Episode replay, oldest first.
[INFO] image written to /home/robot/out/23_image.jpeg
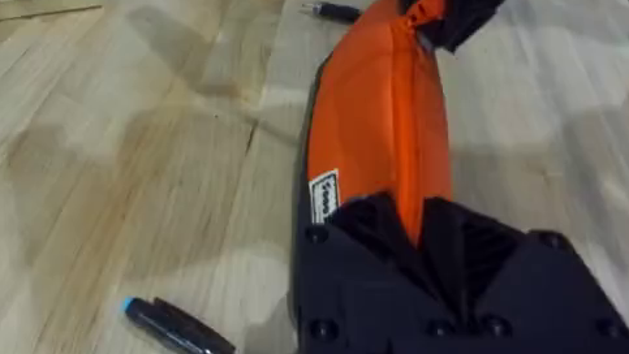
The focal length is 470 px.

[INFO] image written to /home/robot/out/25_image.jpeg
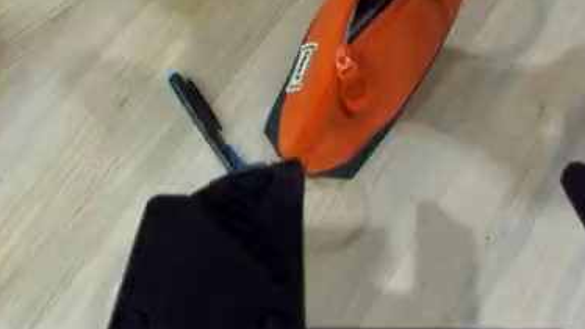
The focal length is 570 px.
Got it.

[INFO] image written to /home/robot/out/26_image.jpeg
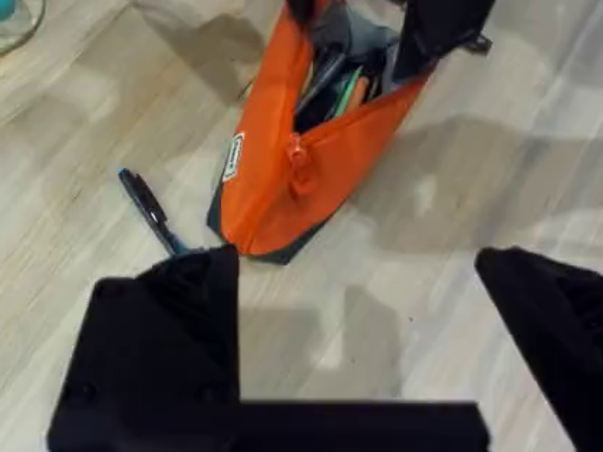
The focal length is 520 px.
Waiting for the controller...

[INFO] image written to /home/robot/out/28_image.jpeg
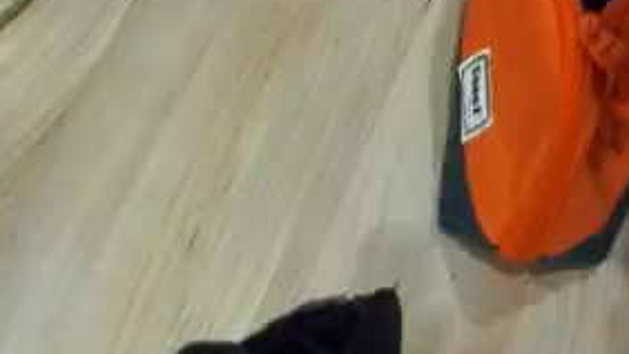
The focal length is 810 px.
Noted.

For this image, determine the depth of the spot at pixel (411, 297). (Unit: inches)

13.7 inches

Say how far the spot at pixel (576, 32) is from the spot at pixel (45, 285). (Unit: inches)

9.6 inches

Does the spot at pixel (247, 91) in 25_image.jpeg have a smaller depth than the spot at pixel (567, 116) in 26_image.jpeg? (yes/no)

yes

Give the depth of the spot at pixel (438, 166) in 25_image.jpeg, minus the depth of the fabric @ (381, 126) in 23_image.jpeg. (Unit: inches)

8.4 inches

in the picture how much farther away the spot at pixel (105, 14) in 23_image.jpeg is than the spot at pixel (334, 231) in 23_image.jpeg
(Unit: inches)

9.0 inches

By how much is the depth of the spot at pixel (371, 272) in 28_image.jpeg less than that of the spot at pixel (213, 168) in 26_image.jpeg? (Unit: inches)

3.3 inches

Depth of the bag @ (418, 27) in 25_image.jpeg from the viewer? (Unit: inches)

14.6 inches

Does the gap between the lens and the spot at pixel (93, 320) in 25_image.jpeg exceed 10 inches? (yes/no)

yes

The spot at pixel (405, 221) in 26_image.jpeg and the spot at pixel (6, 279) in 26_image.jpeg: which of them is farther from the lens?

the spot at pixel (405, 221) in 26_image.jpeg

